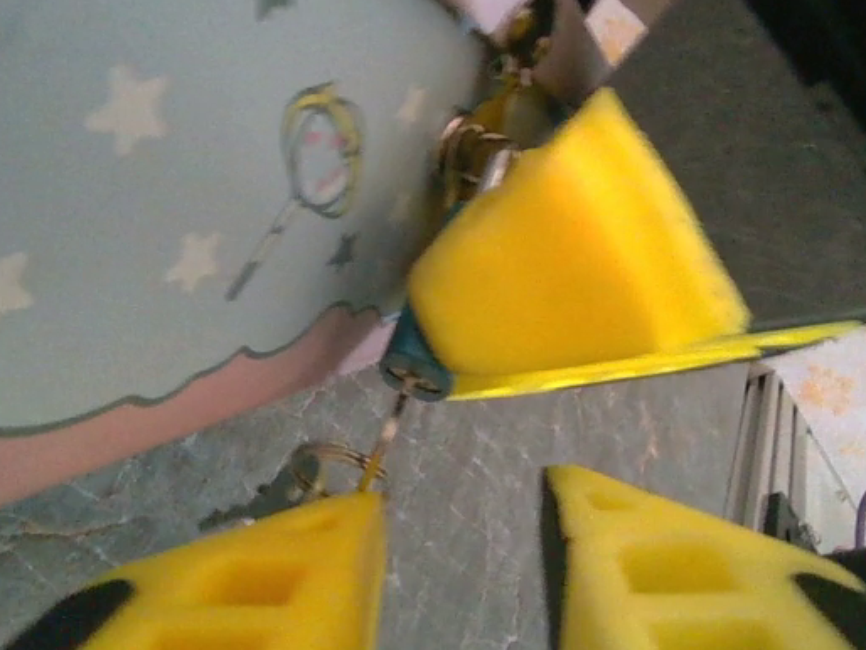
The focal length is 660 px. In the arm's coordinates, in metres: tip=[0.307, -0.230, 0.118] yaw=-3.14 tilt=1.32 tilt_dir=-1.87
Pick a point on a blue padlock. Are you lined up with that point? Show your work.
Blue padlock: at (413, 359)
Spot straight below the gripper: (103, 625)
Gap right in the picture ≈ -0.021 m, ignoring height (the point only appears right of the landing spot because of the viewpoint)
Gap up in the picture ≈ 0.010 m
Picture right, in the arm's axes = (cos(yaw), sin(yaw)) = (cos(-3.14), sin(-3.14)) = (-1.000, -0.002)
Picture up, in the arm's axes = (-sin(yaw), cos(yaw)) = (0.002, -1.000)
Move = gap right × picture right + gap up × picture up = -0.021 × (-1.000, -0.002) + 0.010 × (0.002, -1.000) = (0.021, -0.010) m
Target = tip + move = (0.307, -0.230) + (0.021, -0.010) = (0.328, -0.240) m
Length of the move = √(0.021² + (-0.010)²) = 0.023 m
Lined up (within 0.02 m)? 0.023 ≥ 0.02, so no
